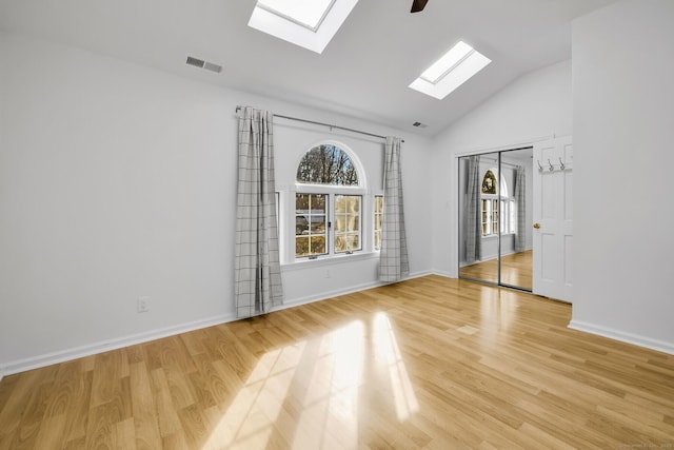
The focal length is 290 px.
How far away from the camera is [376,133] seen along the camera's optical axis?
4332mm

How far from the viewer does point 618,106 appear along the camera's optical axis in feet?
8.59

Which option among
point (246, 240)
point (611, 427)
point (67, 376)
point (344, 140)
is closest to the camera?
point (611, 427)

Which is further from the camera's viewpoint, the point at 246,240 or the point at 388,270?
the point at 388,270

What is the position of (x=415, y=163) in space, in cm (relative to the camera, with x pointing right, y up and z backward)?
(131, 102, -491)

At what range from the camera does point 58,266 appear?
2.29 m

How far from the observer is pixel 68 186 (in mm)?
2314

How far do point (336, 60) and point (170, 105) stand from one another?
5.44 feet

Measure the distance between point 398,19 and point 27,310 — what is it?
12.6 ft

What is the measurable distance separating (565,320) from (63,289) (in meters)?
4.60

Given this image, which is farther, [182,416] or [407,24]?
[407,24]

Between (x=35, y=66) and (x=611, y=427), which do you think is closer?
(x=611, y=427)

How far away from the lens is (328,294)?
3883 millimetres

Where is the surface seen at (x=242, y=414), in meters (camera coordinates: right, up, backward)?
(-0.54, -1.09, -1.70)

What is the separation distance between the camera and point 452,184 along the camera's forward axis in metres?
4.85

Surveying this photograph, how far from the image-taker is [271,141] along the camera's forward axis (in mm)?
3182

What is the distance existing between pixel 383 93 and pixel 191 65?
216 cm

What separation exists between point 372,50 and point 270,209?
1.93 metres

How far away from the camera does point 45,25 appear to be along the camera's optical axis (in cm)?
212

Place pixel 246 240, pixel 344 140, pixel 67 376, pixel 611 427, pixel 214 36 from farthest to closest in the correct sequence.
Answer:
pixel 344 140 → pixel 246 240 → pixel 214 36 → pixel 67 376 → pixel 611 427

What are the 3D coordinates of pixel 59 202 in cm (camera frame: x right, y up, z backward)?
(-215, 17, -228)

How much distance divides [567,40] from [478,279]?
10.6 ft

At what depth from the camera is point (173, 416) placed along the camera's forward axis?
5.54 feet
